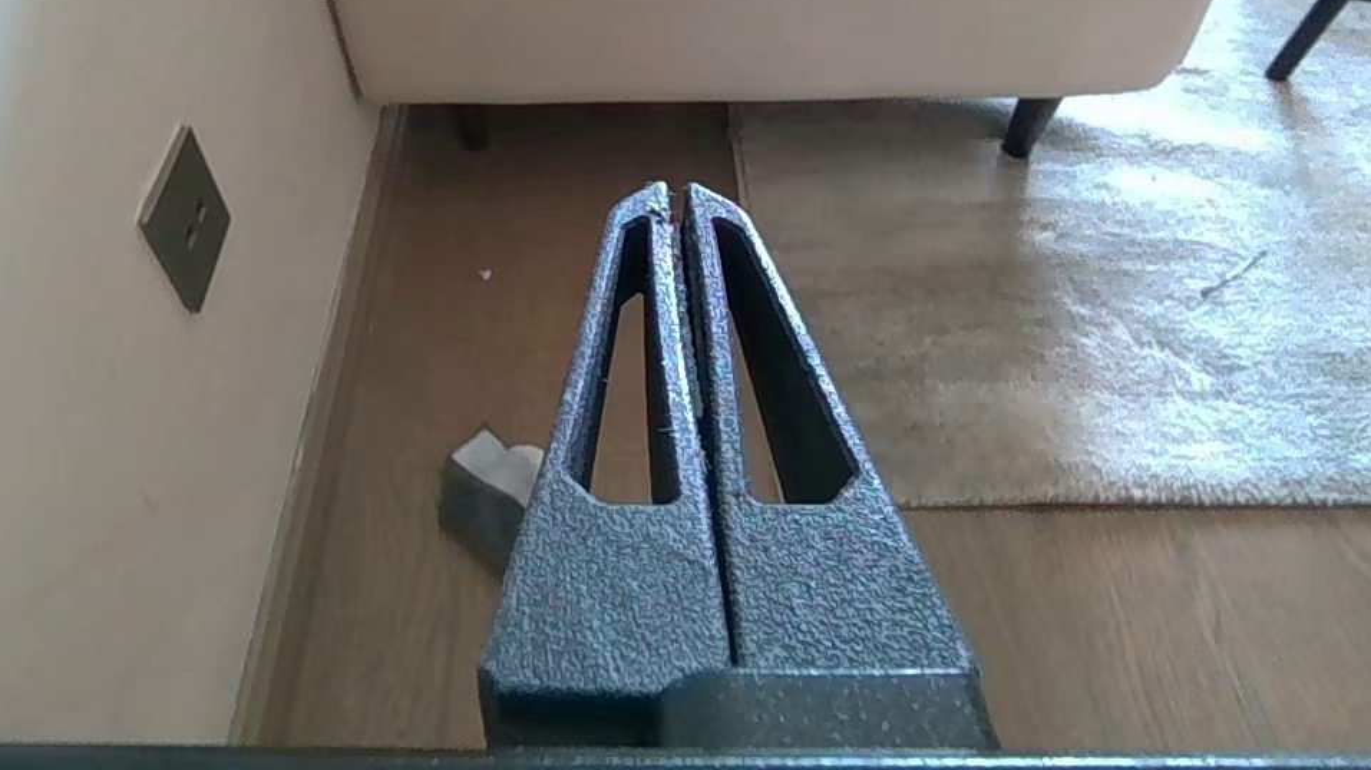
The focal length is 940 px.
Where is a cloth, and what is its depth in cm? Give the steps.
Position in the image: (488, 496)
Edges: (464, 546), (502, 442)
Apparent span = √((502 − 464)² + (546 − 442)²) = 111 px
True span ≈ 9.8 cm
Distance = focal length × true span / apparent span = 940 × 9.8 / 111 = 83.0 cm
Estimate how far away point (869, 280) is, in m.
0.99
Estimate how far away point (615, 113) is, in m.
1.18
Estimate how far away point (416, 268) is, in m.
1.02
